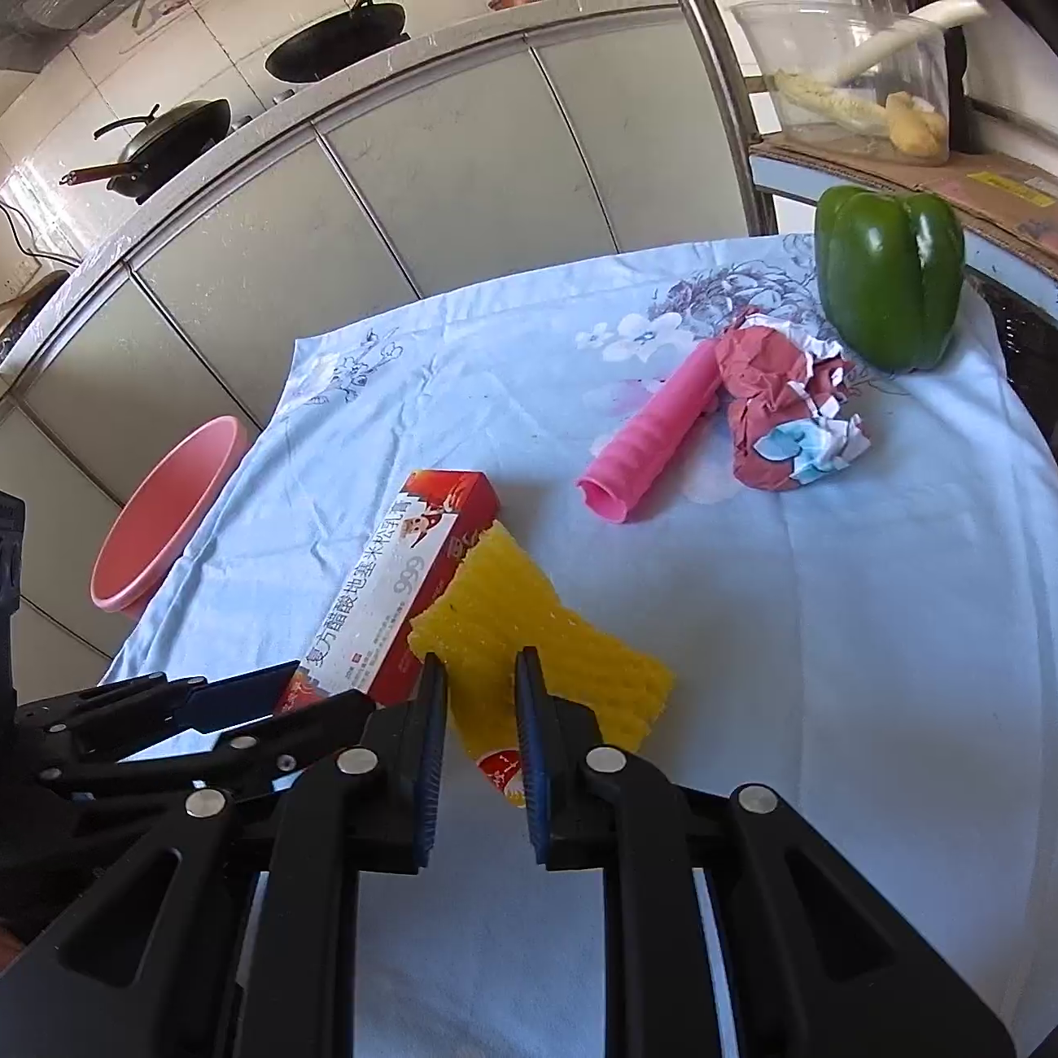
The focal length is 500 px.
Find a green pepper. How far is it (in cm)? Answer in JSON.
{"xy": [885, 321], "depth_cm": 14.8}
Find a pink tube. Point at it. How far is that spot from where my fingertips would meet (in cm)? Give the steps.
Where the fingertips would meet: pixel (483, 674), depth ≈ 12.9 cm
Pink tube: pixel (623, 472), depth ≈ 18.2 cm
Ahead = object depth − fingertip depth = 18.2 − 12.9 = 5.3 cm
Right of the fingertips ≈ 5.3 cm
Down from the fingertips ≈ -6.0 cm
Distance = √(ahead² + right² + down²) = √(5.3² + 5.3² + (-6.0)²) = 9.6 cm
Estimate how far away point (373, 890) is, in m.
0.14
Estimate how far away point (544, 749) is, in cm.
8.1
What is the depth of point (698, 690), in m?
0.14
